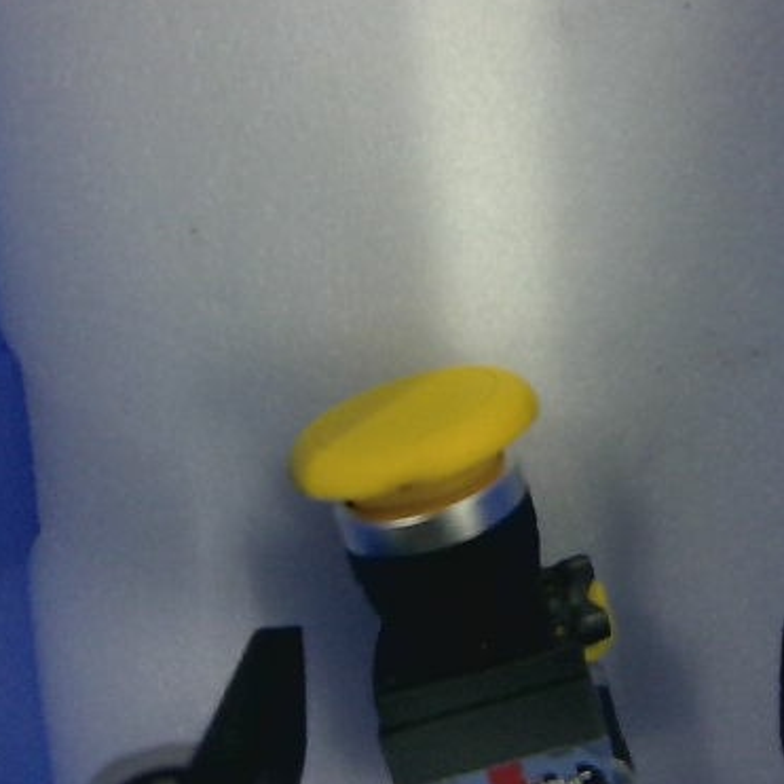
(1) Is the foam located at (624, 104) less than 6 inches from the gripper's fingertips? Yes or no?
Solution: yes
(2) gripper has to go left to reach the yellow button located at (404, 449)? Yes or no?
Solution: yes
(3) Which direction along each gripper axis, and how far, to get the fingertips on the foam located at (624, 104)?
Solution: right: 0.6 inches, then up: 3.6 inches, then forward: 0.5 inches
